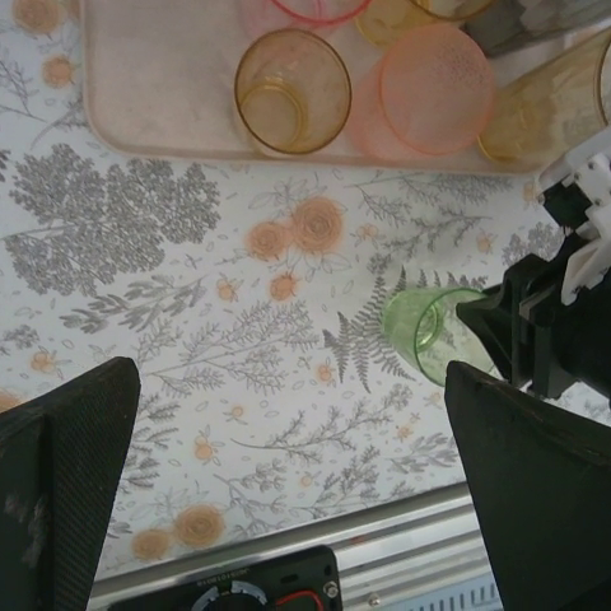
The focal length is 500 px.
Is the flowery cloth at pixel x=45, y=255 beyond where the jaws end up after a 0.1 meters advance along their pointing direction? Answer: Yes.
what sideways move puts the gripper in line with the tray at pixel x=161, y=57? Measure in metres. Positive means left. Answer: 0.093
Robot, how far forward along the approach axis is the tray from your fingertips? Measure in metres. Answer: 0.280
State whether the flowery cloth appears left or right of the gripper. Answer: left
